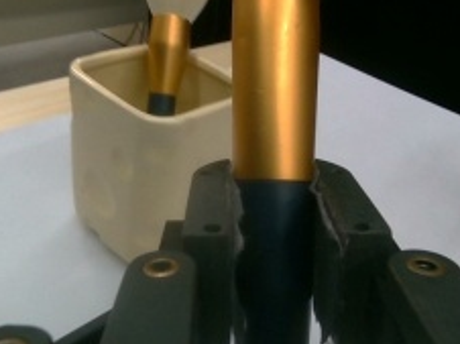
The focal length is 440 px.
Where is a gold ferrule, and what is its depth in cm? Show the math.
Position in the image: (275, 1)
Edges: (233, 64), (316, 64)
Span in pixels = 316 - 233 = 83 px
Actual span ~ 1.5 cm
Depth = focal length * actual span / span in pixels = 440 * 1.5 / 83 = 8.0 cm
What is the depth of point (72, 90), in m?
0.231
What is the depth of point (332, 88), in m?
0.555
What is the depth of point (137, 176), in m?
0.222
